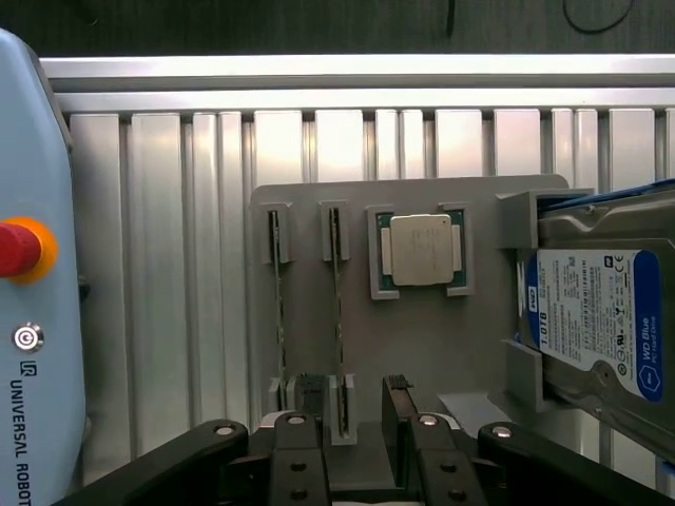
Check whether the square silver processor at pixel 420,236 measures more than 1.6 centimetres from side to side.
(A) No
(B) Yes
(B) Yes
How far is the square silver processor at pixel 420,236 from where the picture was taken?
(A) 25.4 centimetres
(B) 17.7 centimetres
(A) 25.4 centimetres
